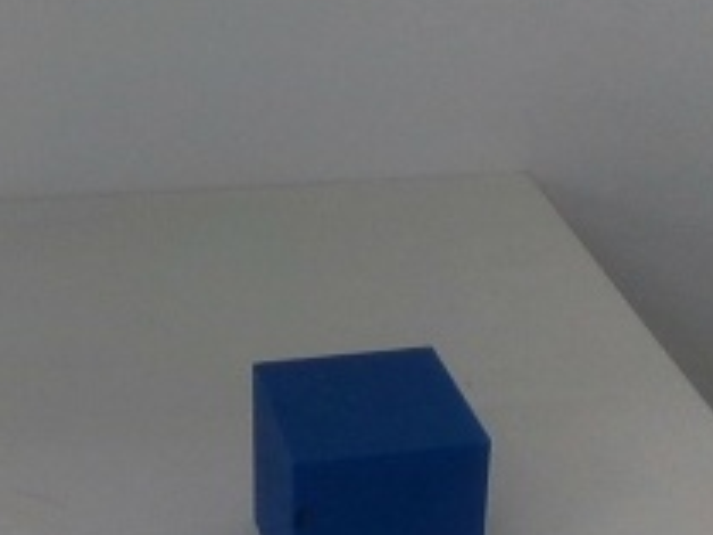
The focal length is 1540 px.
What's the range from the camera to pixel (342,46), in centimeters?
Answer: 65.1 cm
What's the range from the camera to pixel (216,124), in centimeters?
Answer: 65.5 cm
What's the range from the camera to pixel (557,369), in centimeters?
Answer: 53.3 cm
